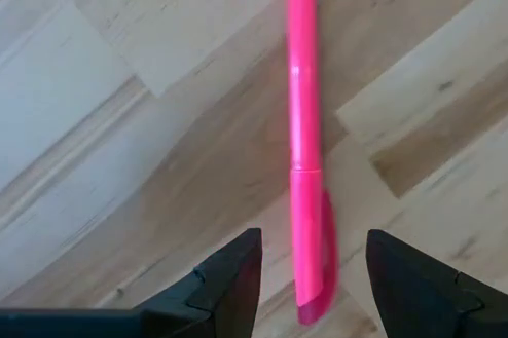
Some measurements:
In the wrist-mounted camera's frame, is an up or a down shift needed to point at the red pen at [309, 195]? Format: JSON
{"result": "up"}
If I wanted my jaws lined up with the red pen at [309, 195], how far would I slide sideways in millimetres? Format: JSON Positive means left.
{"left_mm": 3}
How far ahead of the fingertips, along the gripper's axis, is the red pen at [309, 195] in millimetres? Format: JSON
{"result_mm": 19}
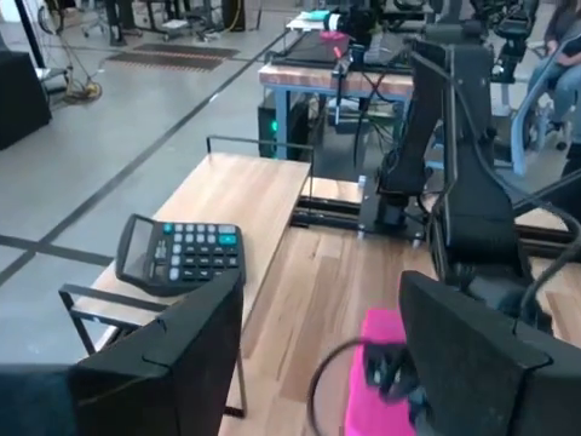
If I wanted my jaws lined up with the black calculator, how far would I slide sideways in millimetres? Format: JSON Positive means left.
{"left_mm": 151}
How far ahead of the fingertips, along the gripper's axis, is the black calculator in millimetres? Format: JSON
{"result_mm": 347}
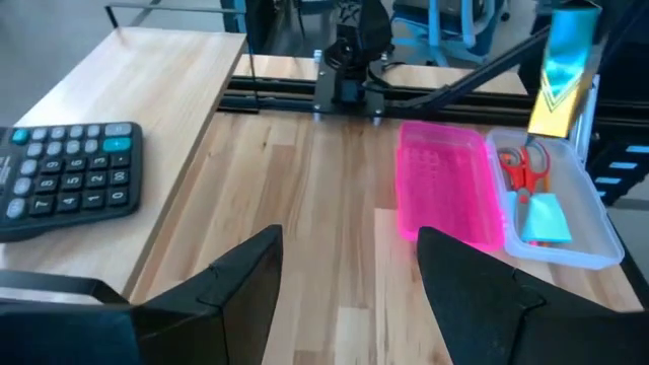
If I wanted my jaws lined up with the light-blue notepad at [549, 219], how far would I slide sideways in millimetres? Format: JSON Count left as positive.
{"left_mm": -280}
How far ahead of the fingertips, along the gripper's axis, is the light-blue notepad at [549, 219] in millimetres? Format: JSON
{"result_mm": 291}
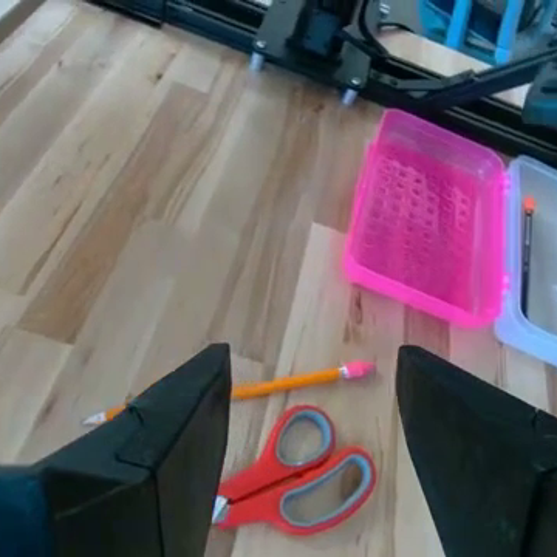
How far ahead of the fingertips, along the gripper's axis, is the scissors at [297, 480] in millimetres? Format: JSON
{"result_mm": 153}
